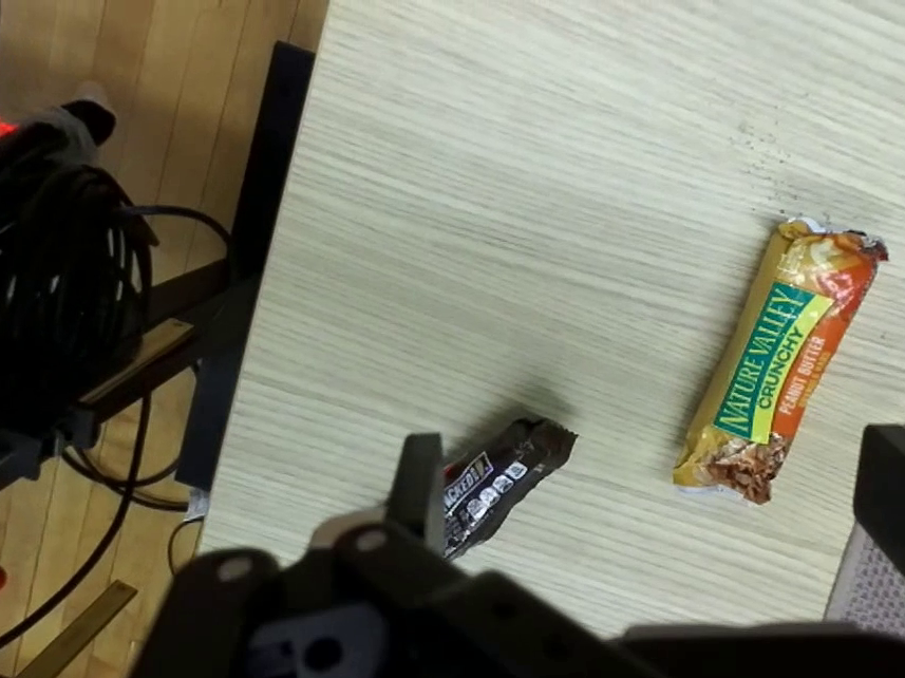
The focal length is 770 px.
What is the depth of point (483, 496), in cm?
33.5
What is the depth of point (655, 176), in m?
0.32
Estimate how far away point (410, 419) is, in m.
0.36
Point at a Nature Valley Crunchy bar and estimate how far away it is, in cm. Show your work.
Position in the image: (816, 272)
Endpoints: (711, 489), (836, 233)
Size in pixels = √((836 - 711)² + (489 - 233)²) = 285 px
True size ≈ 12.0 cm
Depth = focal length × true size / size in pixels = 770 × 12.0 / 285 = 32.4 cm
